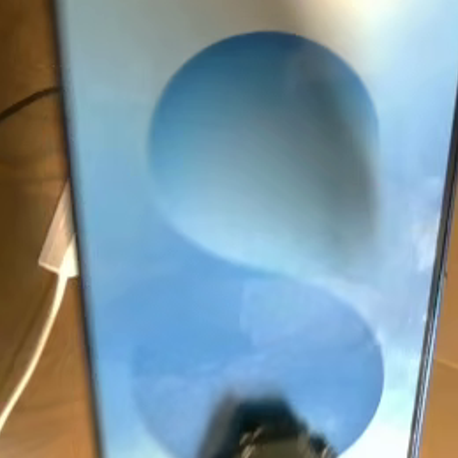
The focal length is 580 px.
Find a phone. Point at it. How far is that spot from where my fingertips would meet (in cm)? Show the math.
Where the fingertips would meet: pixel (237, 414), depth ≈ 9.5 cm
Phone: pixel (268, 14), depth ≈ 10.0 cm
Forward = object depth - fingertip depth = 10.0 - 9.5 = 0.5 cm
Right of the fingertips ≈ 0.5 cm
Down from the fingertips ≈ -6.8 cm
Distance = sqrt(forward^2 + right^2 + down^2) = sqrt(0.5^2 + 0.5^2 + (-6.8)^2) = 6.8 cm
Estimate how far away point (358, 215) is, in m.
0.115
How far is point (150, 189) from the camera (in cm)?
11.0
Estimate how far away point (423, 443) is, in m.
0.784
